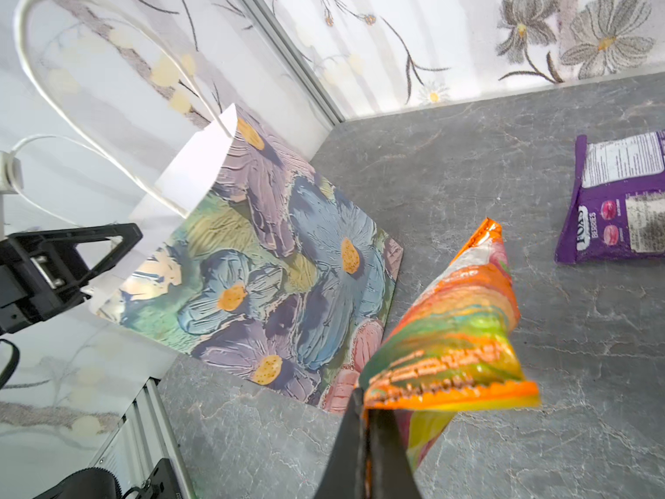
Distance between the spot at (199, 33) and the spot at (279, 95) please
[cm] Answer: about 18.9 centimetres
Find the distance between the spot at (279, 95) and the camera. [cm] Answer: about 73.9 centimetres
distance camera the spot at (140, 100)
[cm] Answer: about 59.3 centimetres
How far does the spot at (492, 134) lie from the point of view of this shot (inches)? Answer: about 16.8 inches
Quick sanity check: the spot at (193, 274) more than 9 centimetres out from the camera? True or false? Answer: true
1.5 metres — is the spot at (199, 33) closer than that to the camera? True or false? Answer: true
